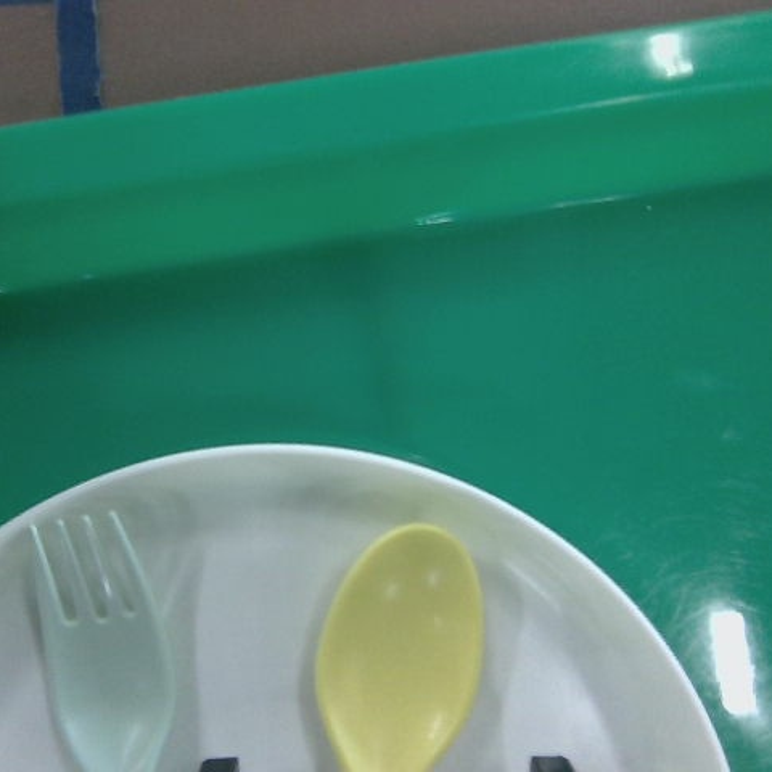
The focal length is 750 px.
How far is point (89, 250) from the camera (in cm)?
15.4
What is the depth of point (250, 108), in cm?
13.3
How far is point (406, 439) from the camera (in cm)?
16.5
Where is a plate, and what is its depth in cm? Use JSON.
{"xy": [246, 531], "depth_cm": 15.6}
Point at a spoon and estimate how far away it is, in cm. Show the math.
Position in the image: (404, 626)
Opposite edges: (319, 647), (483, 647)
Size in pixels = 483 − 319 = 164 px
Physical size ≈ 3.4 cm
Depth = focal length × physical size / size in pixels = 750 × 3.4 / 164 = 15.5 cm
